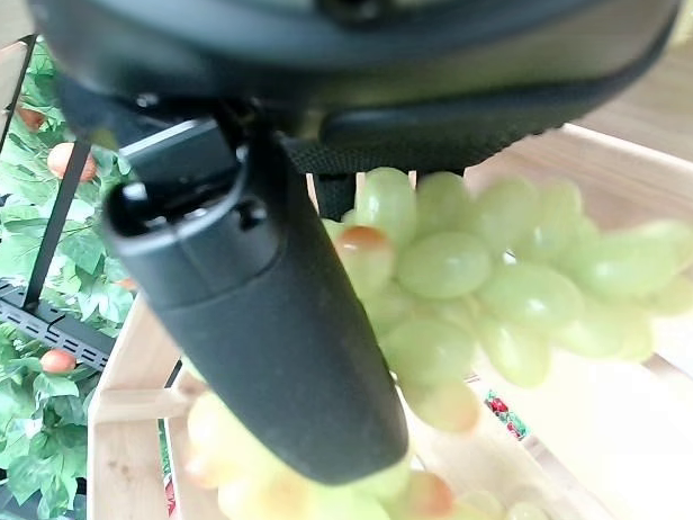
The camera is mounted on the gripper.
Q: How far is pixel (560,191) located from pixel (294,142)?
1) 0.21m
2) 0.06m
3) 0.09m
4) 0.14m
A: 3
Q: How far is pixel (461,348) located from pixel (578,151)?
1) 0.11m
2) 0.19m
3) 0.35m
A: 1
Q: How far is pixel (356,274) located from pixel (449,182)?
1) 0.04m
2) 0.13m
3) 0.07m
A: 1
Q: pixel (578,151) or pixel (294,142) nearer to camera
1) pixel (578,151)
2) pixel (294,142)
A: 2
Q: Quick one: depth of pixel (560,191)?
1) 0.07m
2) 0.11m
A: 2
Q: How much distance separates the camera from pixel (449,182)?
1) 0.10m
2) 0.06m
A: 1
